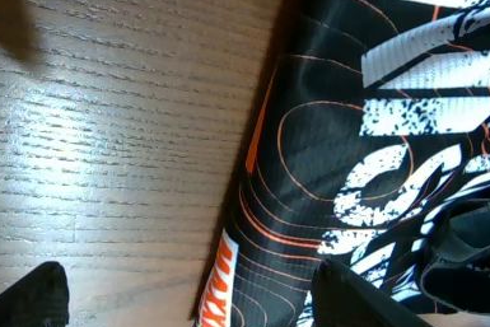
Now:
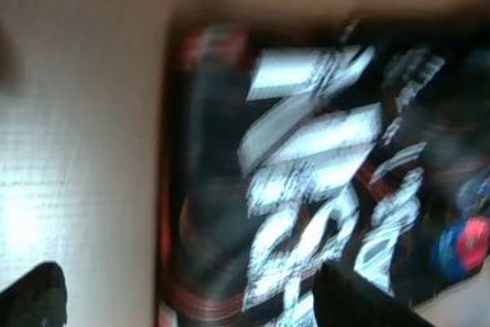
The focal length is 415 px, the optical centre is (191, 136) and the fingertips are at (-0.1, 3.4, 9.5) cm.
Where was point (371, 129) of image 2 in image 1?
out of view
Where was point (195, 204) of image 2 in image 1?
[295, 117]
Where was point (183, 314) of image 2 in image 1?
[248, 243]
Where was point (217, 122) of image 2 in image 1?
[345, 27]
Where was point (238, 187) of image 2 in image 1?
[350, 107]
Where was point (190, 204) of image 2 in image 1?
[289, 116]
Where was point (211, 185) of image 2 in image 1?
[320, 97]
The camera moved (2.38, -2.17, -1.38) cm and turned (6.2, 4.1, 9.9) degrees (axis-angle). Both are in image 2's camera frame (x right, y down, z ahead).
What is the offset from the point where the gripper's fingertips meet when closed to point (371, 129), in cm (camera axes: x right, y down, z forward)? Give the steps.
Same point in image 1: out of view, so can't triangulate
Estimated depth ≈ 17.2 cm
Right of the camera = (x − centre x) × depth / focal length = (371 − 191) × 17.2 / 415 = 7.5 cm
Down from the camera = (y − centre y) × depth / focal length = (129 − 136) × 17.2 / 415 = -0.3 cm
Offset = (right, down, depth) − fingertips = (7.5, -0.3, 17.2) − (-0.1, 3.4, 9.5) = (7.6, -3.7, 7.7) cm
Would closing now pinch that exact spot? no
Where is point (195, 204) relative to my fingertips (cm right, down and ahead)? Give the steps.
Same point in image 1: (295, 117)
Lens distortion: small
With the camera's turn undone = (295, 117) rotated by (-6.2, -4.1, -9.9) degrees = (263, 147)
Disparity in x = 263 − 195 = 68 px
Pixels from centre = 263 − 191 = 72 px
Depth = (focal length × move right − pixels from centre × move ahead) / disparity = (415 × 2.38 − 72 × (-1.38)) / 68 = (987.7 − (-99.36)) / 68 = 1087.06 / 68 = 16.0 cm
Right of the camera = (x − centre x) × depth / focal length = (195 − 191) × 16.0 / 415 = 0.2 cm
Down from the camera = (y − centre y) × depth / focal length = (204 − 136) × 16.0 / 415 = 2.6 cm
Offset = (right, down, depth) − fingertips = (0.2, 2.6, 16.0) − (-0.1, 3.4, 9.5) = (0.3, -0.8, 6.5) cm
Would closing now pinch that exact spot? no
